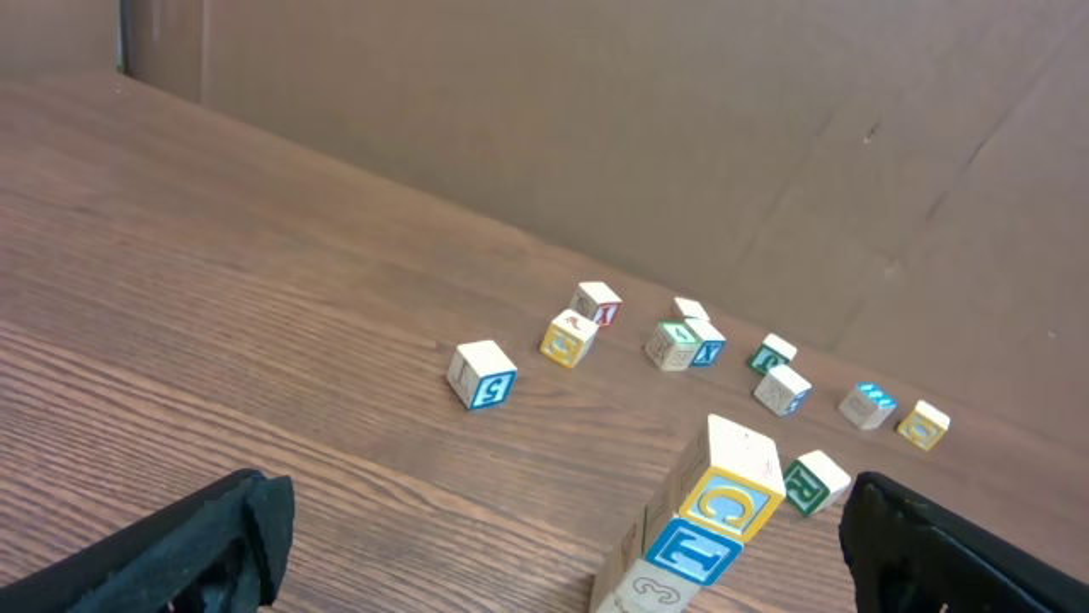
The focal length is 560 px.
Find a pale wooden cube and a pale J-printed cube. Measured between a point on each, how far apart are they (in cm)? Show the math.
Pale wooden cube: at (819, 482), depth ≈ 37.2 cm
Pale J-printed cube: at (482, 373), depth ≈ 33.8 cm
Offset in the image plane ≈ 23.7 cm
Depth offset = 37.2 - 33.8 = 3.4 cm
Straight-line distance = √(offset in the image plane² + depth offset²) = √(23.7² + 3.4²) = 23.9 cm
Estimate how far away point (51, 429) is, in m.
0.25
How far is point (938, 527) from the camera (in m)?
0.07
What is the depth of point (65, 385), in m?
0.27
